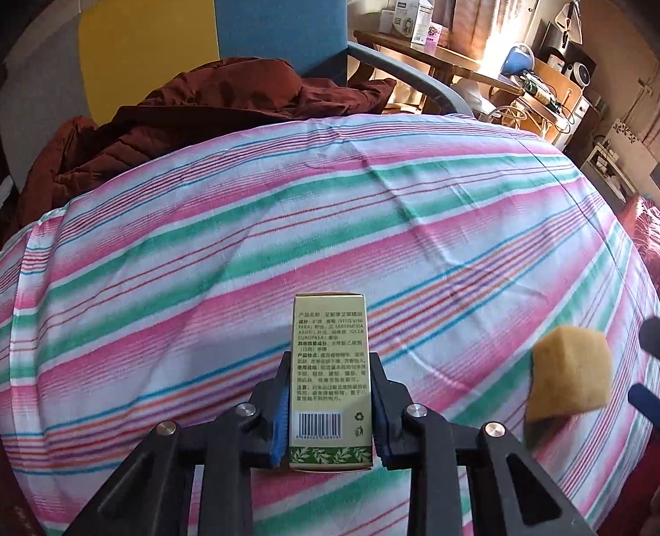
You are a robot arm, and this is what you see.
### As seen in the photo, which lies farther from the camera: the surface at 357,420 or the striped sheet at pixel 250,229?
The striped sheet at pixel 250,229

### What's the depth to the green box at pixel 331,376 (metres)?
0.087 m

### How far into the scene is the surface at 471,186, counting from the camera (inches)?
8.8 in

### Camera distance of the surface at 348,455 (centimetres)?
7.0 cm

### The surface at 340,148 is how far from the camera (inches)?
8.8 in

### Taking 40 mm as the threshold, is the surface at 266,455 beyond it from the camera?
Yes

